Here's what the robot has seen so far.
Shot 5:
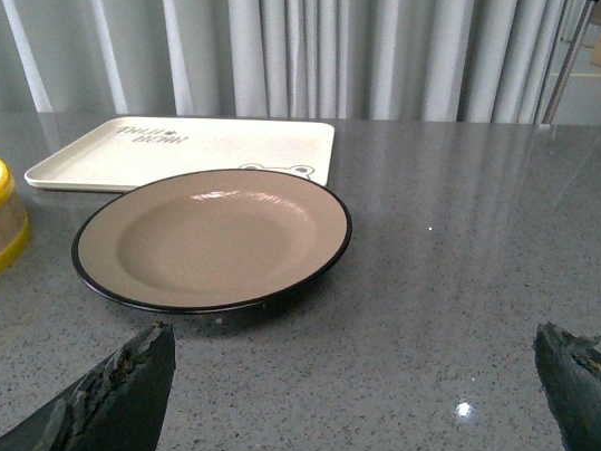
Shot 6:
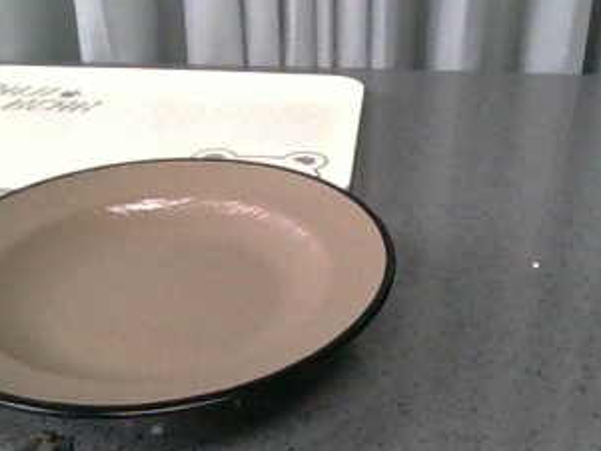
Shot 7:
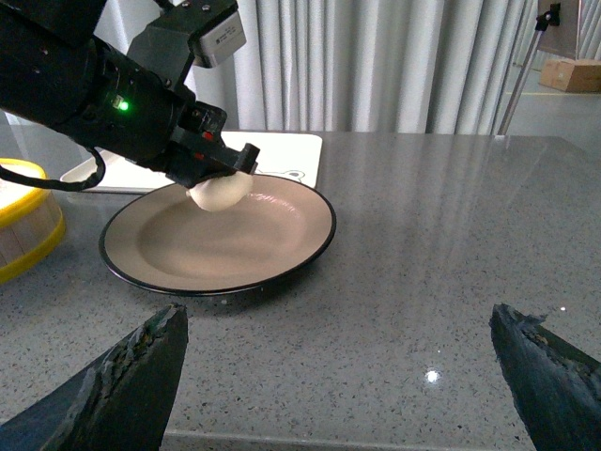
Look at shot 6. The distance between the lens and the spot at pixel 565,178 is 57.1 cm.
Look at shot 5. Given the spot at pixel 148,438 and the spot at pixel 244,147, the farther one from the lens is the spot at pixel 244,147.
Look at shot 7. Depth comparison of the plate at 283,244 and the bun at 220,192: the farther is the plate.
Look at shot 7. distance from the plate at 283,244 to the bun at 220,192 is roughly 9.9 cm
